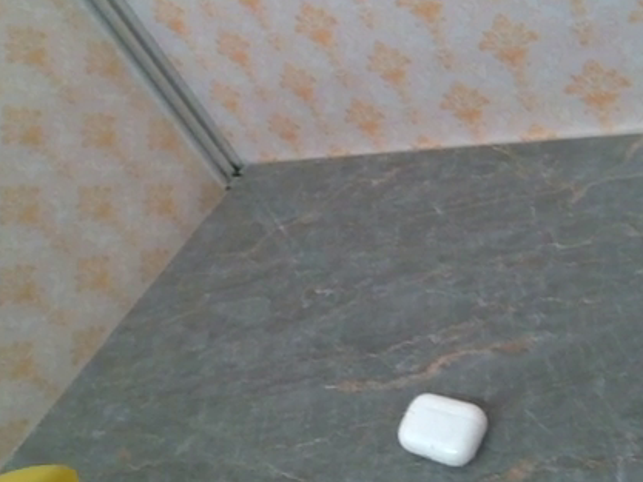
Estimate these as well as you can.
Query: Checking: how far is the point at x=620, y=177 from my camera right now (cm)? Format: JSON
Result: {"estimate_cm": 50.5}
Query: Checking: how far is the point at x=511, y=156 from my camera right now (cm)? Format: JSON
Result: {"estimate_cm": 60.4}
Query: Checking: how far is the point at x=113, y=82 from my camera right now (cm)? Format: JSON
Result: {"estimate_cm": 84.9}
